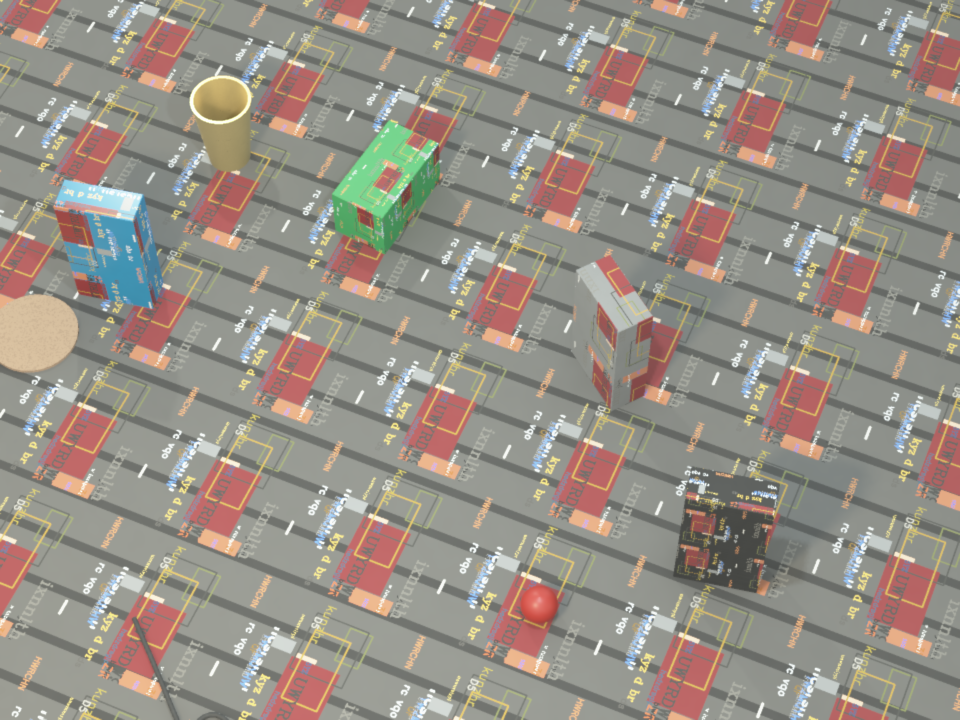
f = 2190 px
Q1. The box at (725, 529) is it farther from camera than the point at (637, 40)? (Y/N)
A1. N

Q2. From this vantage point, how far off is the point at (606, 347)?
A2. 2.35 m

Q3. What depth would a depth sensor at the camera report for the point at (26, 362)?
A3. 2.47 m

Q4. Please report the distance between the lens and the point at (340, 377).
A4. 2.46 m

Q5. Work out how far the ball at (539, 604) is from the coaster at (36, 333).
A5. 0.67 m

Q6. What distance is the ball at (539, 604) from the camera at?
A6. 2.27 m

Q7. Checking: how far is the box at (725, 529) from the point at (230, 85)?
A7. 0.81 m

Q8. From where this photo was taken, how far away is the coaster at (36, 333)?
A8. 2.49 m

